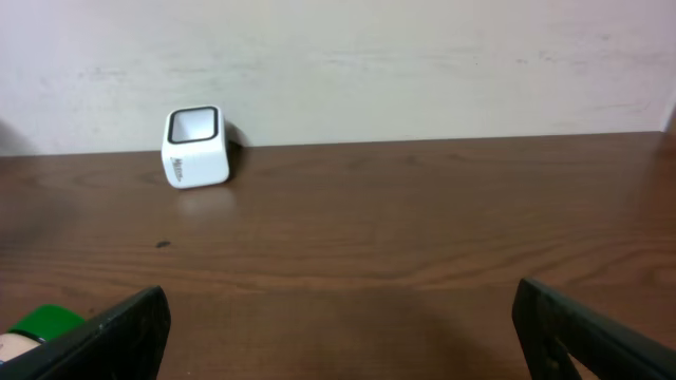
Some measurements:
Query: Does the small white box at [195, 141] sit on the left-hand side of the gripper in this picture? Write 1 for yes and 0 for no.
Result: 1
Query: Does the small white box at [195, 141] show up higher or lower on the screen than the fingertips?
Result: higher
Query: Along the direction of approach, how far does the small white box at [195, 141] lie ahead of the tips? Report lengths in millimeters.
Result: ~386mm
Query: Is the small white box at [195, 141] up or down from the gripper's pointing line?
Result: down
